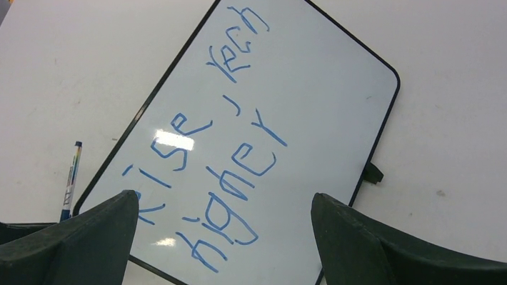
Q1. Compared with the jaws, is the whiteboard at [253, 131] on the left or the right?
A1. Right

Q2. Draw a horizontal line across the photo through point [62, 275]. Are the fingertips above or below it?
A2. Above

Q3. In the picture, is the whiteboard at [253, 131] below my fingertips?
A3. No

